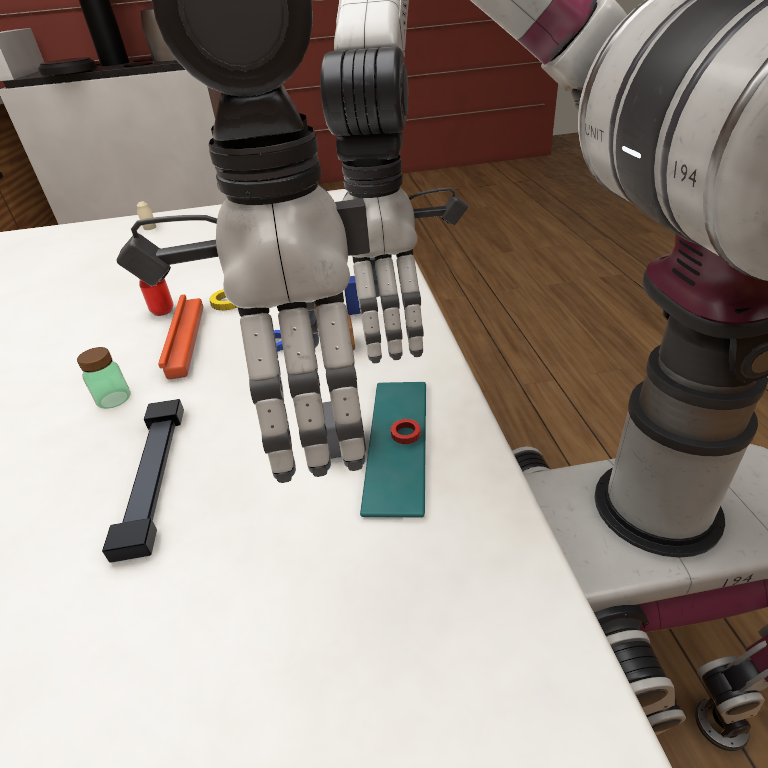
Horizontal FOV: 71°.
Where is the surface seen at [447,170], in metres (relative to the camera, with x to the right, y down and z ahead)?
(0.526, -1.770, 4.430)

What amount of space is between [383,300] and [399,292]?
0.585m

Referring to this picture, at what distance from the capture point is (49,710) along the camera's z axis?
50.6 cm

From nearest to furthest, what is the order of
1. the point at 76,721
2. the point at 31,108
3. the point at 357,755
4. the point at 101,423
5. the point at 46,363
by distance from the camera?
the point at 357,755 < the point at 76,721 < the point at 101,423 < the point at 46,363 < the point at 31,108

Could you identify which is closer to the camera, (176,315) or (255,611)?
(255,611)

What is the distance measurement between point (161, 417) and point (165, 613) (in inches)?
12.78

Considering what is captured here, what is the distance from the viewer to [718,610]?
834 mm

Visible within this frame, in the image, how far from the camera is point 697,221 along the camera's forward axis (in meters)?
0.480

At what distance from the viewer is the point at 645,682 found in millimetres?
733

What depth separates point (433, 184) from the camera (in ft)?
13.654

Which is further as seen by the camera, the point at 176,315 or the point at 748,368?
the point at 176,315

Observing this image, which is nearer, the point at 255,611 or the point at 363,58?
the point at 363,58

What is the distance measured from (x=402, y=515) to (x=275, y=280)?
0.422 metres

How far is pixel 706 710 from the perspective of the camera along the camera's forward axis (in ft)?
3.689

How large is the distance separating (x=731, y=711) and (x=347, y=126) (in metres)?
1.091

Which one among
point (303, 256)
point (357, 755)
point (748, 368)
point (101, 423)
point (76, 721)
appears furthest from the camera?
point (101, 423)

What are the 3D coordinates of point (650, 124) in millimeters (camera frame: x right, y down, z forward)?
(248, -242, 498)

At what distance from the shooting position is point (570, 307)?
2.523m

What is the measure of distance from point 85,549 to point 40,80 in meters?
3.642

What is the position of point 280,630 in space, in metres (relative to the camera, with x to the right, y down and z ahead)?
(-0.107, 0.255, 0.552)

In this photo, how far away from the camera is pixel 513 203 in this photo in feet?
12.116

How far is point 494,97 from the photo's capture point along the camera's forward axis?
422.6cm

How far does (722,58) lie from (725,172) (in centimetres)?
9.7
